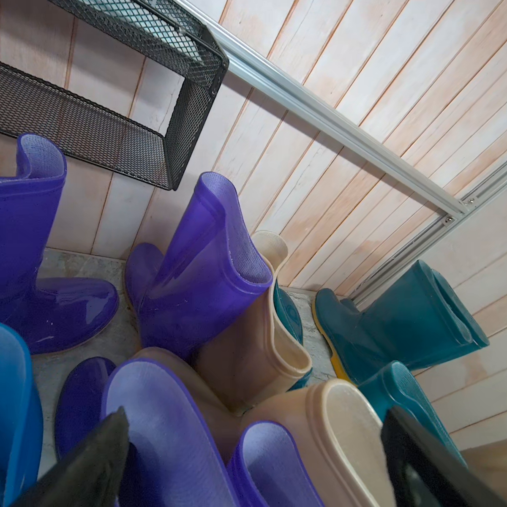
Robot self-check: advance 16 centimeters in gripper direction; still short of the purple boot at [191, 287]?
yes
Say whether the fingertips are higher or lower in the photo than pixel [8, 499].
higher
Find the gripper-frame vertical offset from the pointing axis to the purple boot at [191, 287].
down 3.0 inches
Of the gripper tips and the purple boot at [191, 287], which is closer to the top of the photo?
the purple boot at [191, 287]
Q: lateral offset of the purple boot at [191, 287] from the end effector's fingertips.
left 2.7 inches
